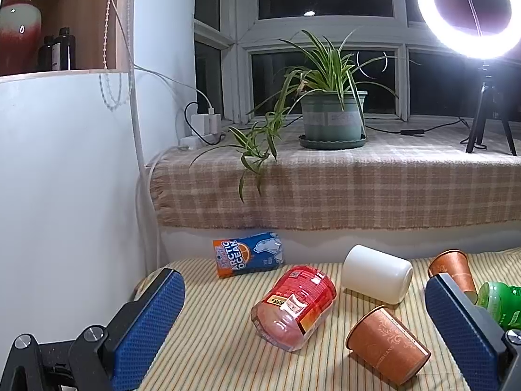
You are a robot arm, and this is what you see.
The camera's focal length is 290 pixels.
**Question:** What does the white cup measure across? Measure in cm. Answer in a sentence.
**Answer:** Width-wise, the white cup comes in at 6.7 cm.

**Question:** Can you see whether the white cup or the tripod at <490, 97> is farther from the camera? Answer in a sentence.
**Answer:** Comparing the tripod at <490, 97> and the white cup, the more distant object is the tripod.

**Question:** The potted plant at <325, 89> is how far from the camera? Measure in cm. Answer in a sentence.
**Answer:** In this image, the depth of the potted plant at <325, 89> is roughly 54.4 cm.

